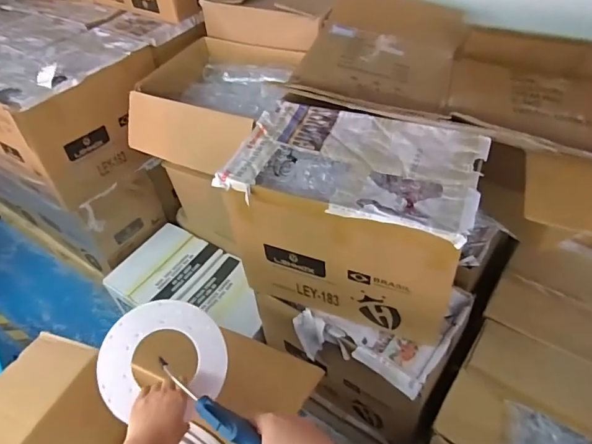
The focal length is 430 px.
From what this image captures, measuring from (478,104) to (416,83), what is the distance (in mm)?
189

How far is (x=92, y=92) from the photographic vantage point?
144.1 cm

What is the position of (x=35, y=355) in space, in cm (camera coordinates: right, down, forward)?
(-52.9, 27.1, 87.7)

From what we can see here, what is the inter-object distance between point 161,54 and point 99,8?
0.497 m

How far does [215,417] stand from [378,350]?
698mm

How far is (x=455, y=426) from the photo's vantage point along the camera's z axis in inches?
40.54

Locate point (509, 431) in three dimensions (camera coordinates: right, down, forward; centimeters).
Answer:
(52.3, 51.3, 106.1)

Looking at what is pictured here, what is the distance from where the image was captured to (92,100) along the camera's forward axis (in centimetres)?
145.8

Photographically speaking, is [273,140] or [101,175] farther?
[101,175]

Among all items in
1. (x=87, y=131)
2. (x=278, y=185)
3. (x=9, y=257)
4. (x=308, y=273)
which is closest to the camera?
(x=278, y=185)

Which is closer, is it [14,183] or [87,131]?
[87,131]

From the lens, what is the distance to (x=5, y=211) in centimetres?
227.4

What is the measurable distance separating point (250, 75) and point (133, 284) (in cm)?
89.8

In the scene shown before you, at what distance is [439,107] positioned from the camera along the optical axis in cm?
108.5

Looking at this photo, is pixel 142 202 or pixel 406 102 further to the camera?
pixel 142 202

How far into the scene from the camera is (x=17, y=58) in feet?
5.030

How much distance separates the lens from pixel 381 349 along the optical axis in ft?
3.569

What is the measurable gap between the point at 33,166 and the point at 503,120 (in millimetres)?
1469

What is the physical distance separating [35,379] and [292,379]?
49.9 cm

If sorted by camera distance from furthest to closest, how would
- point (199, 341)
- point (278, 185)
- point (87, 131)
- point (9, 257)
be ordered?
point (9, 257), point (87, 131), point (278, 185), point (199, 341)

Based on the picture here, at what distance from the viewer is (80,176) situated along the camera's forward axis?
1.550 metres

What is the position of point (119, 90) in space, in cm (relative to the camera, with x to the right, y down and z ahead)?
(-62.0, -46.3, 152.0)

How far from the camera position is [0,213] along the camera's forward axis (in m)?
2.297
